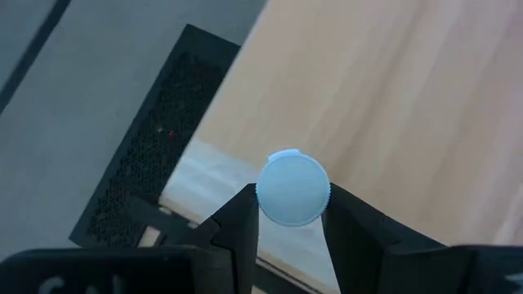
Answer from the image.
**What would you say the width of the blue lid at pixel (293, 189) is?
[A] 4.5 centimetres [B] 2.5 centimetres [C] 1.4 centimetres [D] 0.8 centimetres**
[B] 2.5 centimetres

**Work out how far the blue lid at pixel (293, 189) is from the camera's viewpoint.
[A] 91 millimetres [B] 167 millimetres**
[A] 91 millimetres

